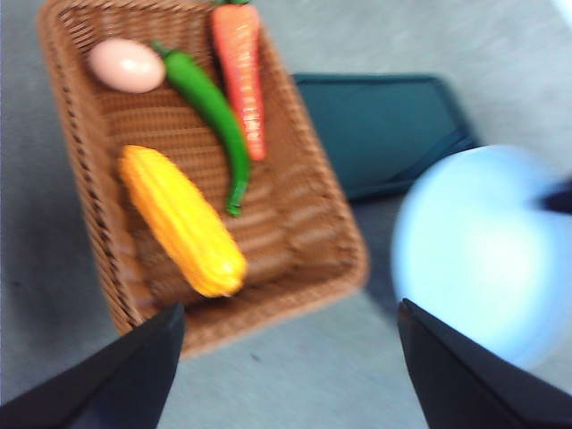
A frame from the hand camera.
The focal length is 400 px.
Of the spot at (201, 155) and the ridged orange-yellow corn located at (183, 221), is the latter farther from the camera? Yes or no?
no
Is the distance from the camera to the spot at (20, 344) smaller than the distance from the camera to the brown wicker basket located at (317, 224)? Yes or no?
yes
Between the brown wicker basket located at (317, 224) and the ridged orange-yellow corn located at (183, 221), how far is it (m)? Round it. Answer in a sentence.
The distance of the ridged orange-yellow corn located at (183, 221) from the brown wicker basket located at (317, 224) is about 0.12 meters.
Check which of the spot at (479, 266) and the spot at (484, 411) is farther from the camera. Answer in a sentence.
Given the spot at (479, 266) and the spot at (484, 411), the farther one from the lens is the spot at (479, 266).
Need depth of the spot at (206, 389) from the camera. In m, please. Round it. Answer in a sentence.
The spot at (206, 389) is at a depth of 0.31 meters.
